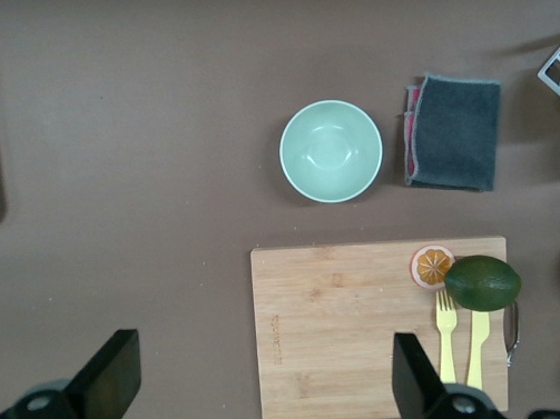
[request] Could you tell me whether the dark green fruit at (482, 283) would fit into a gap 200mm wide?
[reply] Yes
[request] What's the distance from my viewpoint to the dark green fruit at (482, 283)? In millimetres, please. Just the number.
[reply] 492
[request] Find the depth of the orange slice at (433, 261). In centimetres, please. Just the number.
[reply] 54.6
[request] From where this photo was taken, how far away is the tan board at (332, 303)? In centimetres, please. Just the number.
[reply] 55.7
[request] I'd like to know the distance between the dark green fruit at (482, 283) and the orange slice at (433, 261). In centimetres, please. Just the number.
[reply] 6.9
